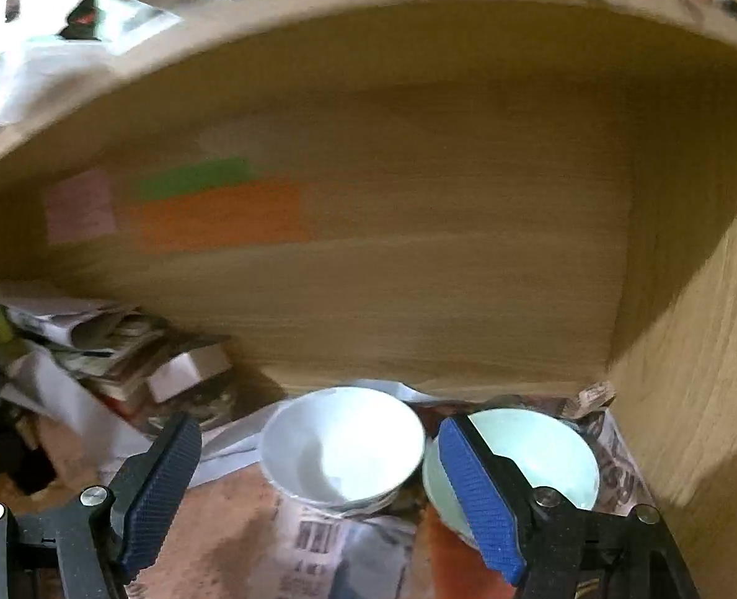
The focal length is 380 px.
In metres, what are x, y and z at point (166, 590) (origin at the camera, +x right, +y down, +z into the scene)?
(-0.148, 0.225, 0.200)

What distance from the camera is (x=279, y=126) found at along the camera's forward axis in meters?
0.329

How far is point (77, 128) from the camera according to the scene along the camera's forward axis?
163 millimetres

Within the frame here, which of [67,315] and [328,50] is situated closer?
[328,50]

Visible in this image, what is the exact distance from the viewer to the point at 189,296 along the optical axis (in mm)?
408

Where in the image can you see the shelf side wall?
(700, 315)

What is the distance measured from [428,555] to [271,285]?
0.297 m

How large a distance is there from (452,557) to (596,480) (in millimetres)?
127

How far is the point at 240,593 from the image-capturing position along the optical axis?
209mm

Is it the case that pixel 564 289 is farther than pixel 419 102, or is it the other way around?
pixel 564 289

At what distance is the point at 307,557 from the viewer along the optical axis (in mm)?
247

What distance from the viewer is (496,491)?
0.076 m

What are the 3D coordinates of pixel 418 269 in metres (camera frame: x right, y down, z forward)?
(0.048, -0.029, 0.366)

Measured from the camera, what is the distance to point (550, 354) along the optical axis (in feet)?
1.234

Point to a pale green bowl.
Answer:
(533, 464)

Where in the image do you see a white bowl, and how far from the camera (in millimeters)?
(344, 451), 357 millimeters

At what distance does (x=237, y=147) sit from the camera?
0.340m

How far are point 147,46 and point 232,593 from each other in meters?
0.340

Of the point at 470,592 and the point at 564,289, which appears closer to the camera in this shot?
the point at 470,592

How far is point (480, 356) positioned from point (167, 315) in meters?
0.366
